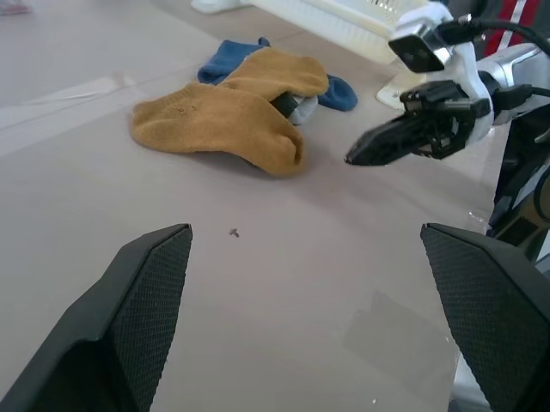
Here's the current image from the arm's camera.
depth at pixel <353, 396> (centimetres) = 19.6
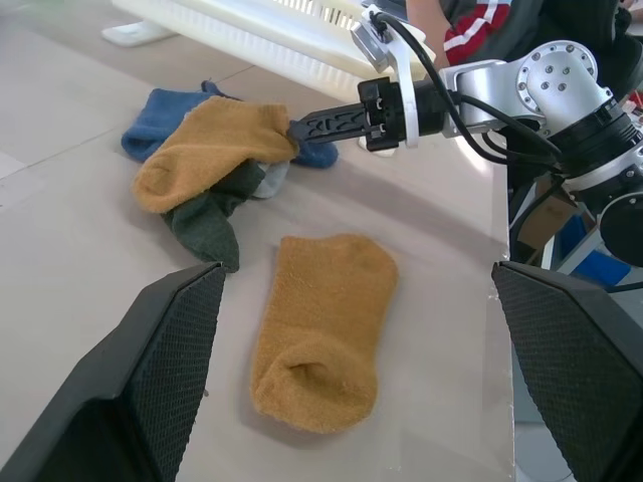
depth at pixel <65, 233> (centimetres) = 26.0
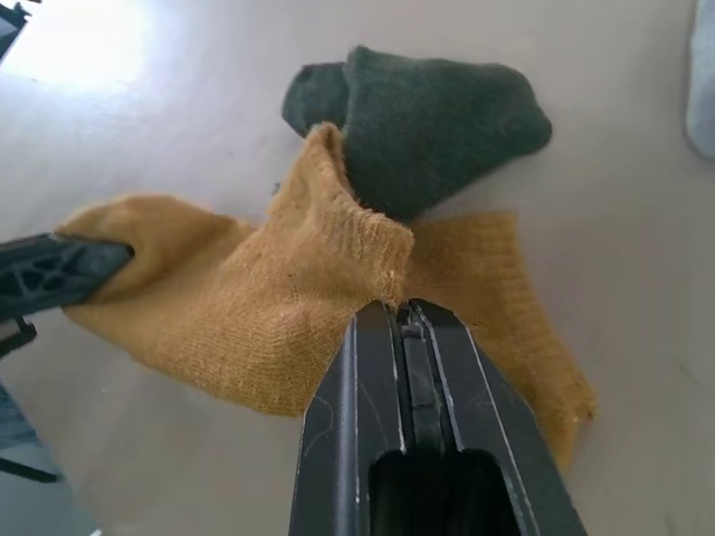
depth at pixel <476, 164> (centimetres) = 16.3
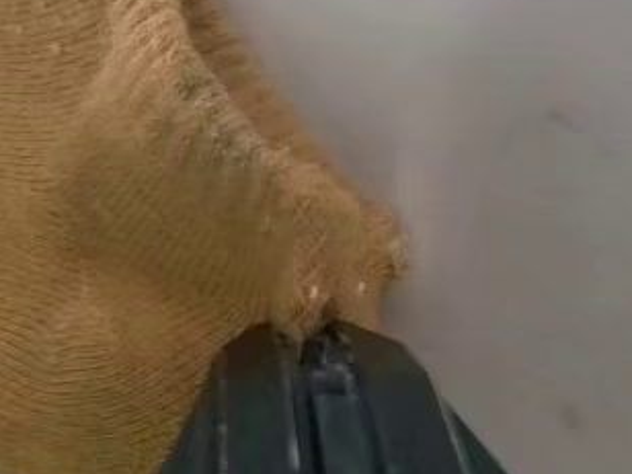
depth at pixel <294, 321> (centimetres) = 9.1
